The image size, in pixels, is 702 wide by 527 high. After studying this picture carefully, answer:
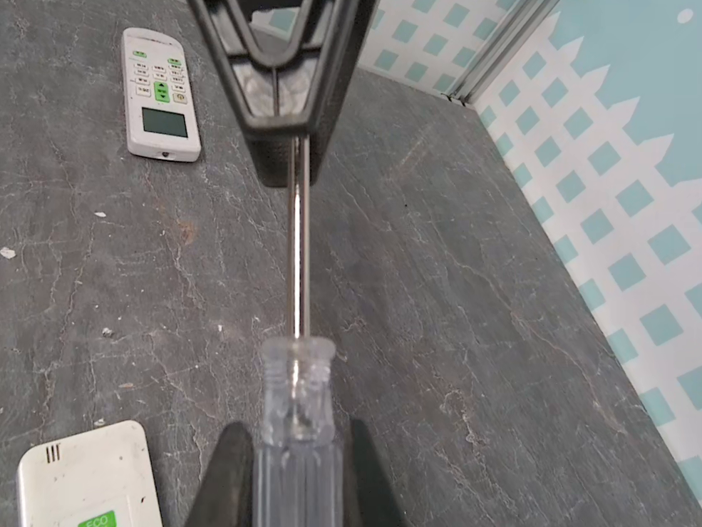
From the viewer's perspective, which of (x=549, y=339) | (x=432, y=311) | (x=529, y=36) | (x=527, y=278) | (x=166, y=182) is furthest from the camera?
(x=529, y=36)

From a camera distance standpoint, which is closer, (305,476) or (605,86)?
(305,476)

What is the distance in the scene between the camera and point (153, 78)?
1.219ft

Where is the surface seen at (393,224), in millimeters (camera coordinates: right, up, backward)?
(39, 37, -469)

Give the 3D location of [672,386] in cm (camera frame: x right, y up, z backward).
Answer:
(31.3, -10.7, -53.8)

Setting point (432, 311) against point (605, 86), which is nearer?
point (432, 311)

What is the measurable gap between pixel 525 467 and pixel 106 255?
0.33m

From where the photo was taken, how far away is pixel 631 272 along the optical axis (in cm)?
57.5

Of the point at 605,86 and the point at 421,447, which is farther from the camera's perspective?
the point at 605,86

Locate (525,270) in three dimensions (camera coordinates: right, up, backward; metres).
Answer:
(0.183, -0.002, -0.545)

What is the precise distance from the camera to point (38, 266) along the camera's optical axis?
0.872ft

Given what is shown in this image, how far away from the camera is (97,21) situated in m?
0.40

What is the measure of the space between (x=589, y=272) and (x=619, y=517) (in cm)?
27.3

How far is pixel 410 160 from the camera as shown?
1.805ft

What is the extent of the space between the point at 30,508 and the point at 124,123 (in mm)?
254

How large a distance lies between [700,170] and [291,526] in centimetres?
59.5

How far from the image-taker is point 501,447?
388 millimetres

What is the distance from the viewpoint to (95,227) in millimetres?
298

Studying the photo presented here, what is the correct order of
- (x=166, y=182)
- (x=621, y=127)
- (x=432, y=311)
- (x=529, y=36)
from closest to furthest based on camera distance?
(x=166, y=182), (x=432, y=311), (x=621, y=127), (x=529, y=36)

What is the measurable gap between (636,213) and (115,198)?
1.794 feet

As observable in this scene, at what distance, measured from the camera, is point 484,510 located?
1.152 feet

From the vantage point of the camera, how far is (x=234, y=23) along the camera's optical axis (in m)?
0.10

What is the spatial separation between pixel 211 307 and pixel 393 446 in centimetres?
14.6
